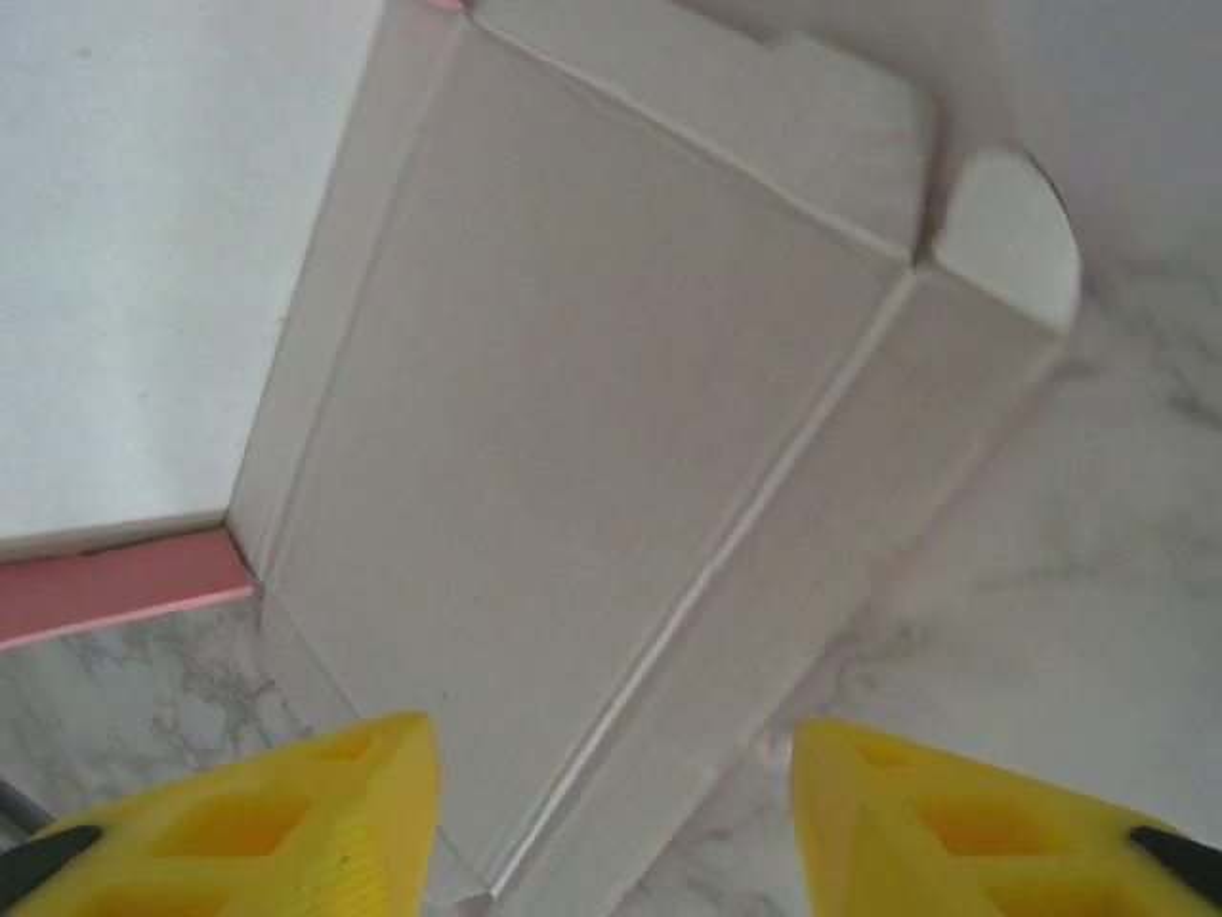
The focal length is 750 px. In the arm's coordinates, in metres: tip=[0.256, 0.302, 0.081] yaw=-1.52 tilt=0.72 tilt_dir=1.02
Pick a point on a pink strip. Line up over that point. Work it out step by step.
Pink strip: at (115, 583)
Going straight down, the gripper lands at: (817, 636)
Offset right in the picture ~ -0.208 m
Offset up in the picture ~ -0.007 m (measured parallel to the ground, though from here the point appears above the landing spot)
Picture right, in the arm's axes = (cos(yaw), sin(yaw)) = (cos(-1.52), sin(-1.52)) = (0.051, -0.999)
Picture up, in the arm's axes = (-sin(yaw), cos(yaw)) = (0.999, 0.051)
Move = offset right * picture right + offset up * picture up = -0.208 * (0.051, -0.999) + (-0.007) * (0.999, 0.051) = (-0.018, 0.207) m
Target = tip + move = (0.256, 0.302) + (-0.018, 0.207) = (0.238, 0.509) m
Length of the move = sqrt((-0.018)**2 + 0.207**2) = 0.208 m
Already lined up (within 0.02 m)? 0.208 >= 0.02, so no
